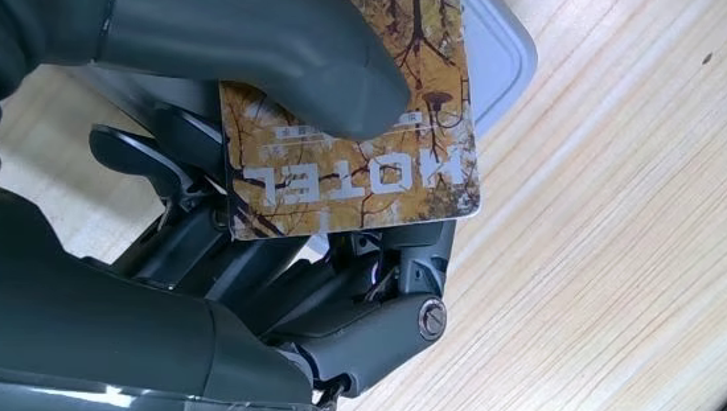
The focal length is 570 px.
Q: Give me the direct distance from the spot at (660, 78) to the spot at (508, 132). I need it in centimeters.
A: 5.9
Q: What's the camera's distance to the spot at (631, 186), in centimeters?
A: 21.4
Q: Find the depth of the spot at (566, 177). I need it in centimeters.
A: 20.8
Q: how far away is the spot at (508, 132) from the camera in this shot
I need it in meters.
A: 0.199
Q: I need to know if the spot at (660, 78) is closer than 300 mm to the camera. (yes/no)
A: yes
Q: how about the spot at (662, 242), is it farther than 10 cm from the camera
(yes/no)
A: yes
